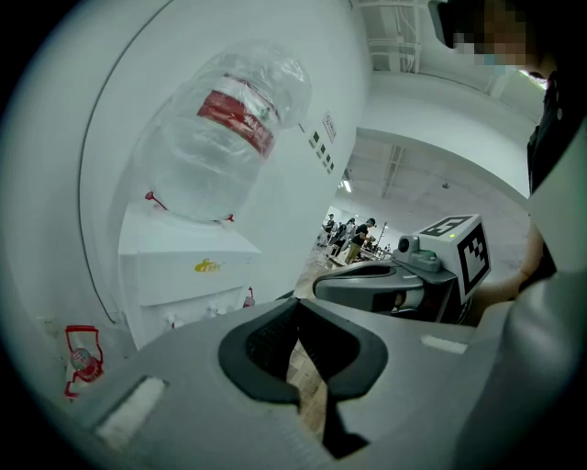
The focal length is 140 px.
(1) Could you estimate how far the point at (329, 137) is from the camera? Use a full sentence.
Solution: The point at (329, 137) appears at a camera distance of 92.1 cm.
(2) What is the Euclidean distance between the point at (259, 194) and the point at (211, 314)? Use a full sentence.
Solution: The vector from the point at (259, 194) to the point at (211, 314) has a length of 51.7 cm.
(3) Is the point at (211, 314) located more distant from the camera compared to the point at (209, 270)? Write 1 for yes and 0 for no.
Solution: 1
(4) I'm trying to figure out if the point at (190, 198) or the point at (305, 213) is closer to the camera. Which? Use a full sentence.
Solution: Of the point at (190, 198) and the point at (305, 213), the one in front from the camera's view is the point at (190, 198).
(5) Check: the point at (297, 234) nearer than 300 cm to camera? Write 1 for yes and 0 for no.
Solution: 1
